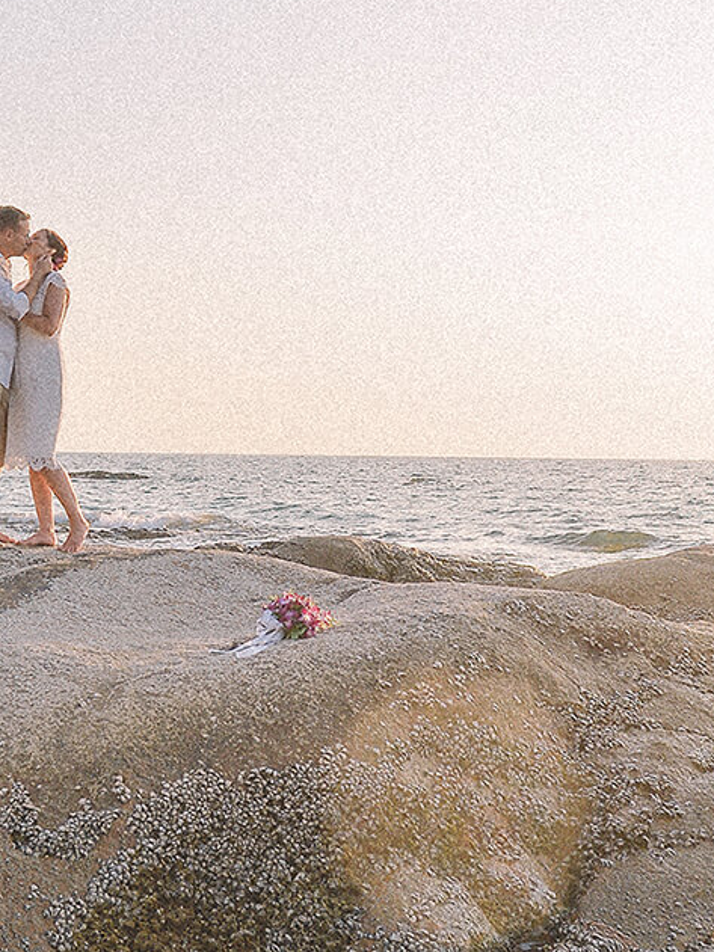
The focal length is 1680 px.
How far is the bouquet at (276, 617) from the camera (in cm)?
565.2
